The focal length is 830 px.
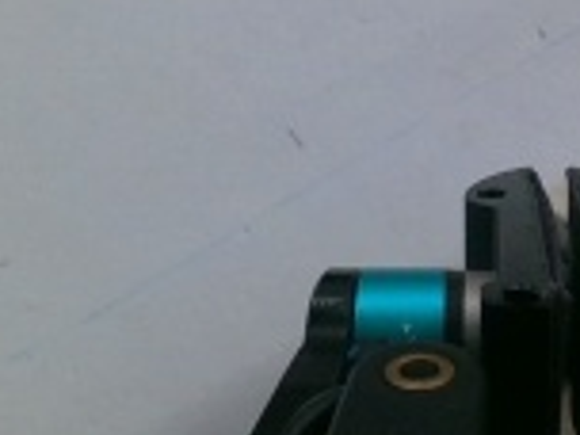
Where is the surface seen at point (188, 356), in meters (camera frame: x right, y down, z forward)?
(-0.017, 0.024, 0.152)

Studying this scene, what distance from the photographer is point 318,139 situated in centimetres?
17.6

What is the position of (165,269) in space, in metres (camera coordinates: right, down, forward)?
(-0.022, 0.009, 0.162)

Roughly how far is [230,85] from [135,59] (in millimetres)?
22

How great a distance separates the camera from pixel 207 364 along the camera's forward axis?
0.151 meters

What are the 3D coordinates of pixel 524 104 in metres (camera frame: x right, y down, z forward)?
(0.052, -0.025, 0.178)

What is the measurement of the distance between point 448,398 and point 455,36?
13.9 cm

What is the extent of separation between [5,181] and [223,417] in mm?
67

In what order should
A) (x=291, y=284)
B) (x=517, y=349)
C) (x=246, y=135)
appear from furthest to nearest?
1. (x=246, y=135)
2. (x=291, y=284)
3. (x=517, y=349)

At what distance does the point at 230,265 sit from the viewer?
16.1 centimetres

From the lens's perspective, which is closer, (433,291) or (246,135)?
(433,291)

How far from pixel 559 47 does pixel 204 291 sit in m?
0.099

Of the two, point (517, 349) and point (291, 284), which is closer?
point (517, 349)

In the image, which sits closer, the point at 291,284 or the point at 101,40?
the point at 291,284

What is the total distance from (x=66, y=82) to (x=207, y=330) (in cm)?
6.8

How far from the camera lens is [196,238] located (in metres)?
0.165

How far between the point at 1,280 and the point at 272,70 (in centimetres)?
6.9

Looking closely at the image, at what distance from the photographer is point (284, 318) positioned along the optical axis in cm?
15.4

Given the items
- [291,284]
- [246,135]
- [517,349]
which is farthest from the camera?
[246,135]

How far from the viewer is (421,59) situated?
0.615 ft

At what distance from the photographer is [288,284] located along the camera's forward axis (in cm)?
15.8

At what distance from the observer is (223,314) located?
0.511 ft

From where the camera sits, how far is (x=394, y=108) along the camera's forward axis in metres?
0.180
